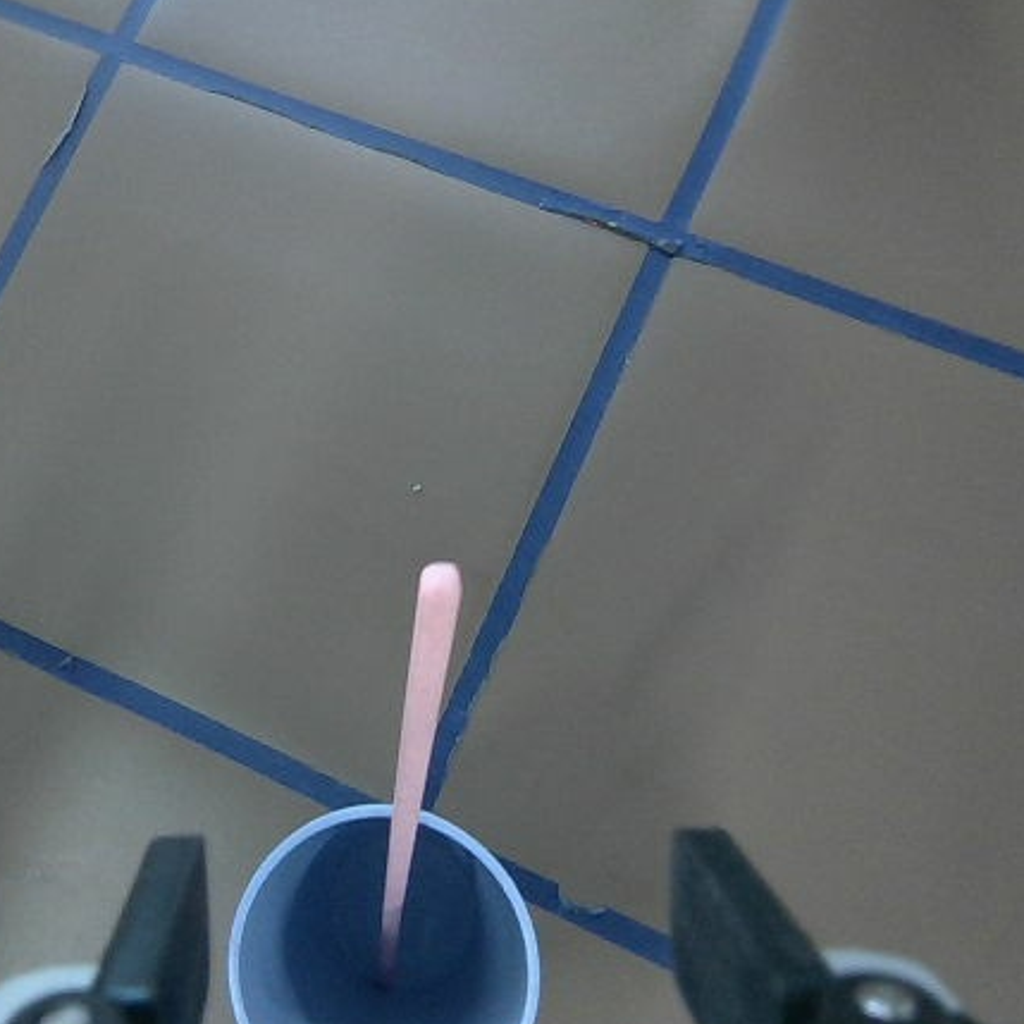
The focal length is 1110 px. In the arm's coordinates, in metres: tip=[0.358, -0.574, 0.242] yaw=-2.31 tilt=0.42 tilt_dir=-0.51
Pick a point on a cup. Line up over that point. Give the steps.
Cup: pixel (335, 970)
Spot straight below the gripper: (457, 854)
Error right in the picture ≈ -0.044 m
Error up in the picture ≈ -0.038 m
Picture right, in the arm's axes = (cos(yaw), sin(yaw)) = (cos(-2.31), sin(-2.31)) = (-0.674, -0.739)
Picture up, in the arm's axes = (-sin(yaw), cos(yaw)) = (0.739, -0.674)
Move = error right × picture right + error up × picture up = -0.044 × (-0.674, -0.739) + (-0.038) × (0.739, -0.674) = (0.002, 0.058) m
Target = tip + move = (0.358, -0.574) + (0.002, 0.058) = (0.360, -0.516) m
Length of the move = √(0.002² + 0.058²) = 0.058 m
Already lined up (within 0.02 m)? 0.058 ≥ 0.02, so no
